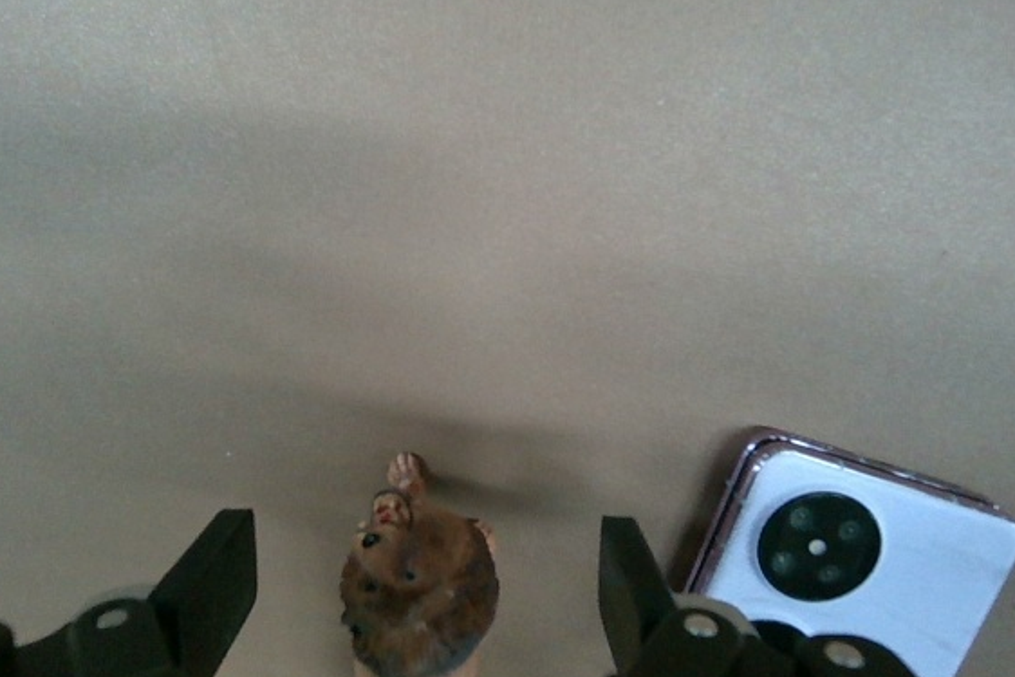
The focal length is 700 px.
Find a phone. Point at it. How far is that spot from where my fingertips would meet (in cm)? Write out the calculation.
Where the fingertips would meet: at (427, 568), depth ≈ 16.4 cm
Phone: at (829, 540), depth ≈ 18.0 cm
Ahead = object depth − fingertip depth = 18.0 − 16.4 = 1.6 cm
Right of the fingertips ≈ 10.3 cm
Down from the fingertips ≈ -0.1 cm
Straight-line distance = √(ahead² + right² + down²) = √(1.6² + 10.3² + (-0.1)²) = 10.4 cm
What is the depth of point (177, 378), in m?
0.20
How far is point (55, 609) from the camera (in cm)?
21.8
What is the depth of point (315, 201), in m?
0.19
